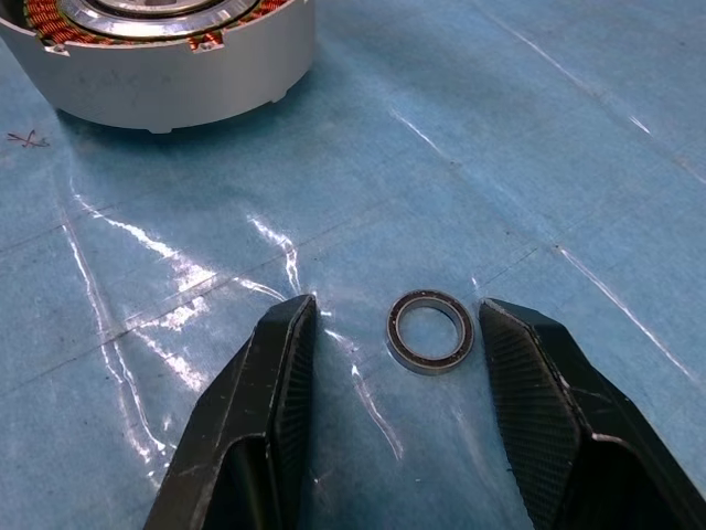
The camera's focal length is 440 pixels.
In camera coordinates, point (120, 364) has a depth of 102 mm.
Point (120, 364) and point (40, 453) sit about 23 mm from each other.
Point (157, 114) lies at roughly 121 mm from the camera.
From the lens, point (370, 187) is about 132 mm away.
